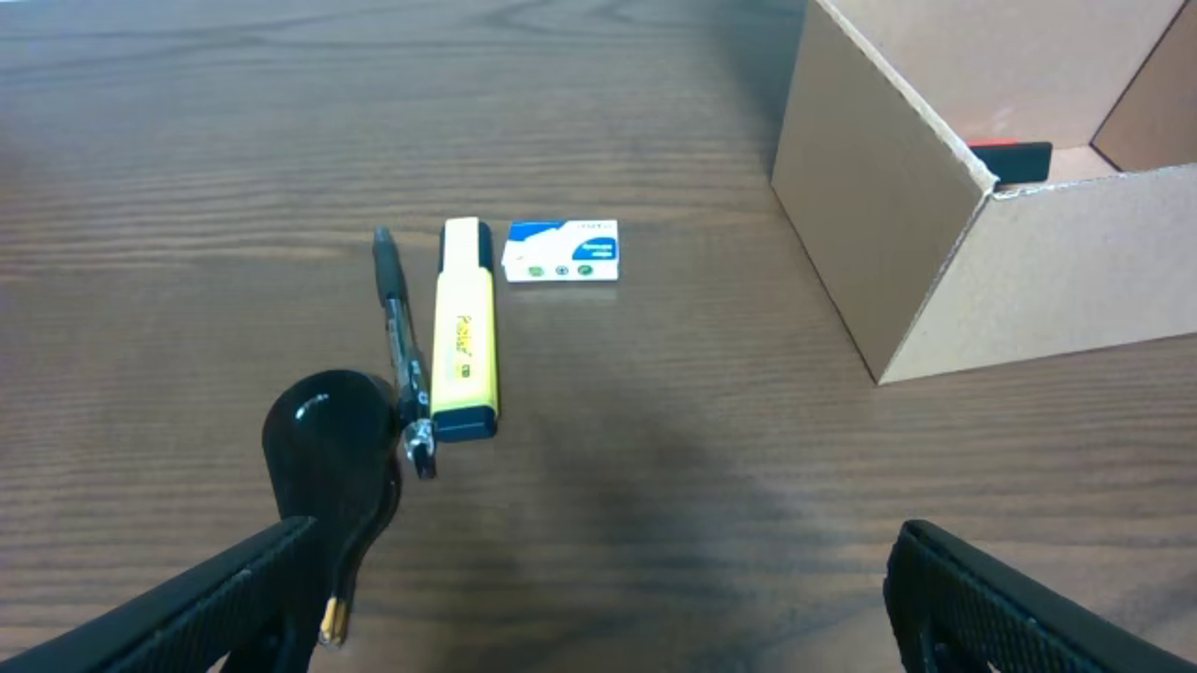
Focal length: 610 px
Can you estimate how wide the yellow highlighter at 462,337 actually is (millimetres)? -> 25mm.
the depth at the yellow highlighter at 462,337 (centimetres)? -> 24.9cm.
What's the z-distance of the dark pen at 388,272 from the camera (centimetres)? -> 28.2cm.
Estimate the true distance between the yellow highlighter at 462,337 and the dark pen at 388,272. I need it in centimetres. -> 6.2cm.
